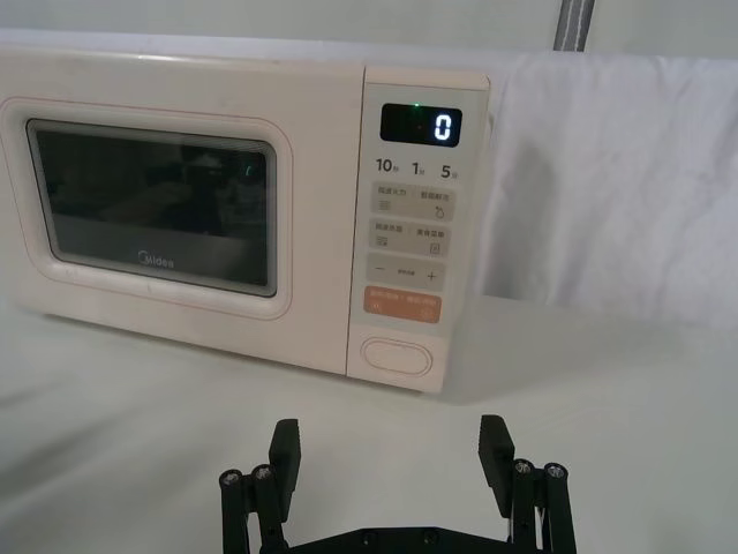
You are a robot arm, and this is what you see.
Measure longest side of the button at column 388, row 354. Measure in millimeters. Probably 57 mm.
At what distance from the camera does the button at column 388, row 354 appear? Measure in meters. Its depth is about 0.364 m.
